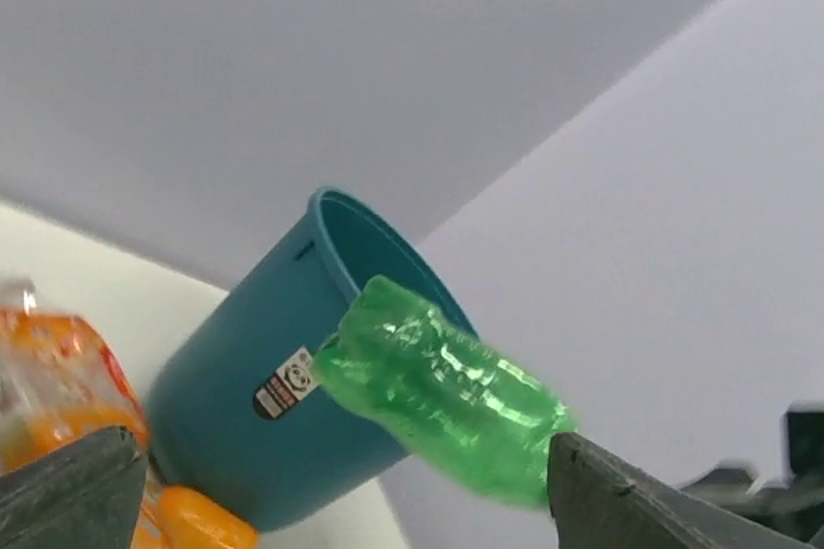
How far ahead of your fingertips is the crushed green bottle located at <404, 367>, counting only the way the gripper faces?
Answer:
0.099 m.
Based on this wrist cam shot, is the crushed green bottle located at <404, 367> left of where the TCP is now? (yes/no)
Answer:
No.
